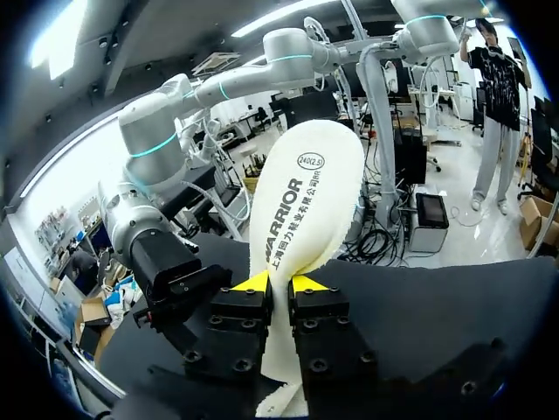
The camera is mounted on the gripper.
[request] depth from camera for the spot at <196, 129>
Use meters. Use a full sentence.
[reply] In camera coordinates, the spot at <196, 129> has a depth of 1.173 meters.
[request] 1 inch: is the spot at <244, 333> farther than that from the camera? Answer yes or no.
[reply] yes
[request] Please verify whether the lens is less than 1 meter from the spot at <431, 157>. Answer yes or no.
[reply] no
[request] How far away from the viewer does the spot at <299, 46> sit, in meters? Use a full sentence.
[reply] The z-distance from the camera to the spot at <299, 46> is 0.350 meters.
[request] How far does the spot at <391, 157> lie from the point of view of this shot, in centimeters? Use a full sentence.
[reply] From the lens, the spot at <391, 157> is about 82.8 centimeters away.
